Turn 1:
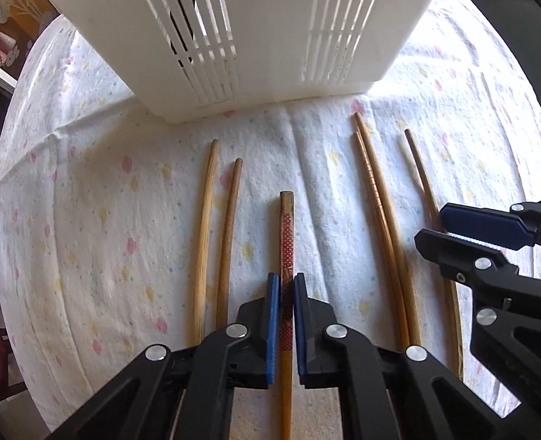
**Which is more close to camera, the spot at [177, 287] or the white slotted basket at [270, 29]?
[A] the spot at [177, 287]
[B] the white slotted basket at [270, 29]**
B

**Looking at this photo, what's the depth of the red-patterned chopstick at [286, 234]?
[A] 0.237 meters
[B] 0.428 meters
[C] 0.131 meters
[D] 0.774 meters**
C

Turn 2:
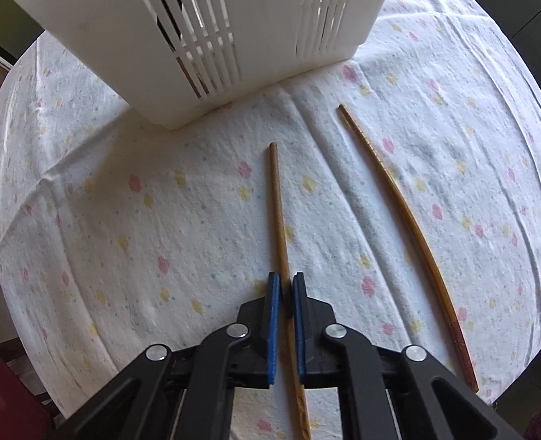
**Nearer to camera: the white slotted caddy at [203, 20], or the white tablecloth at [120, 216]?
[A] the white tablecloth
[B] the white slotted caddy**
B

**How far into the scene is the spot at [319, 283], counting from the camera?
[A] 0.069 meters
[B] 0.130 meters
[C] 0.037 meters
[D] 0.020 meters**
B

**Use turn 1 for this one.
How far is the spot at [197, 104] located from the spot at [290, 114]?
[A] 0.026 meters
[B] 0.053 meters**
B

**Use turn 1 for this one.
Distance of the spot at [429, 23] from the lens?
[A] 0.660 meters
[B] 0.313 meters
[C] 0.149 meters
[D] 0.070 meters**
C

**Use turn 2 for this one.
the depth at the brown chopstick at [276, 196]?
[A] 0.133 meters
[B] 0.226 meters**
A

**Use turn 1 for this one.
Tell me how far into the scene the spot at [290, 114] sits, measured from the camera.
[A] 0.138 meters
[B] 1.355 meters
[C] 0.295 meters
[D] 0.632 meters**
A

